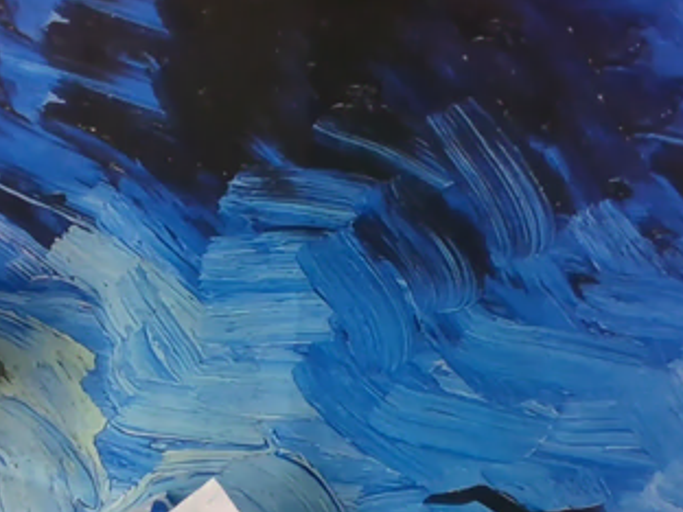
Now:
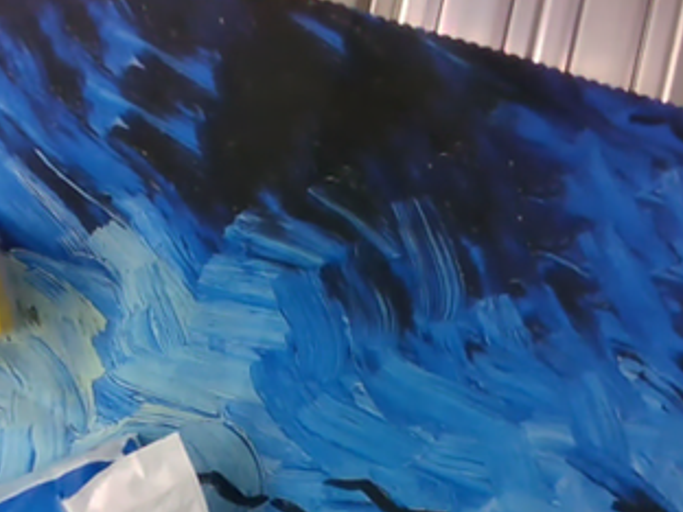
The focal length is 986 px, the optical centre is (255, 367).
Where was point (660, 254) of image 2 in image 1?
out of view
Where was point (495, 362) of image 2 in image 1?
[614, 292]
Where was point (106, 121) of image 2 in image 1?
[35, 100]
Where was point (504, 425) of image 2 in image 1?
[647, 373]
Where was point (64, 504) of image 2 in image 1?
out of view
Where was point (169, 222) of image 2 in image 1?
[145, 210]
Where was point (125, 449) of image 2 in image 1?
out of view
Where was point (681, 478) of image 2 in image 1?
out of view
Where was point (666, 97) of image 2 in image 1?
out of view
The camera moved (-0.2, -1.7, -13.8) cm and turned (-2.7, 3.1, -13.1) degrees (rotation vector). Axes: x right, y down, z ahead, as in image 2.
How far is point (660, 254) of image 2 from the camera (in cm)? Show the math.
Match in image 1: out of view, so can't triangulate
Depth ≈ 57.0 cm
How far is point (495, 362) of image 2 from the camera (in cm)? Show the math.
Match in image 1: (614, 292)
Lens distortion: small
With the camera's turn undone = (614, 292) rotated by (2.7, -3.1, 13.1) degrees = (569, 323)
Disparity in x = 569 - 495 = 74 px
Pixels from centre = 569 - 255 = 314 px
Depth = (focal length × move right - pixels from centre × move ahead) / disparity = (986 × (-0.2) - 314 × (-13.8)) / 74 = (-197.2 - (-4333.2)) / 74 = 4136 / 74 = 55.9 cm
